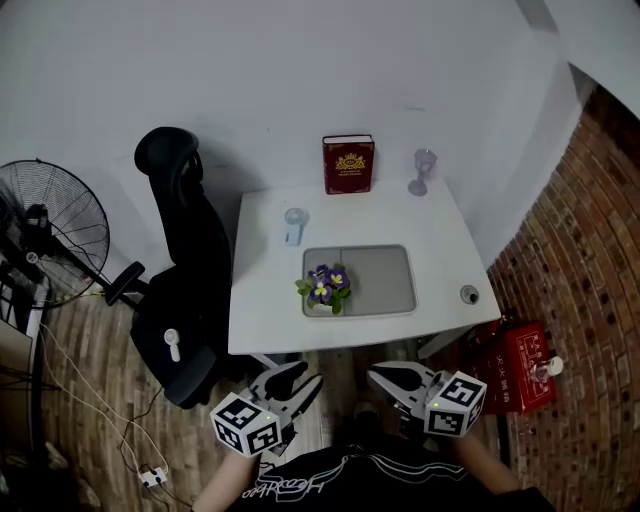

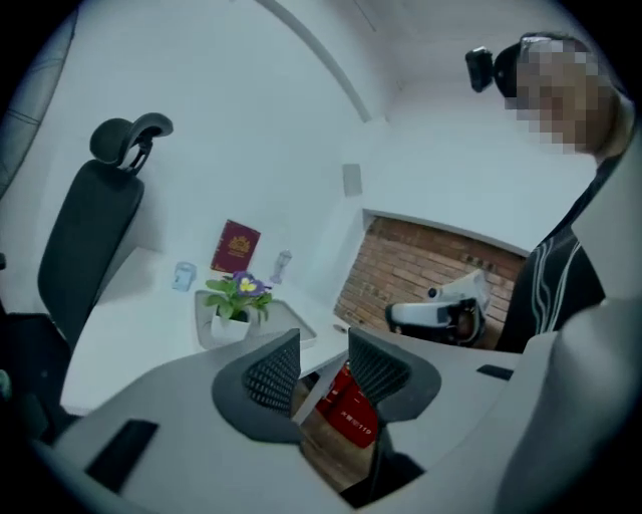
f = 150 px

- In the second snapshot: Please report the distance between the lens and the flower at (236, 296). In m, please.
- 0.228 m
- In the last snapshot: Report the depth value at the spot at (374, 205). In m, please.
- 0.967 m
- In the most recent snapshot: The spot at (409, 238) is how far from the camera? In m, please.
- 0.922 m
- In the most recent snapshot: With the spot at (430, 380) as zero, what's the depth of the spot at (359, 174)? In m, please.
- 0.870 m
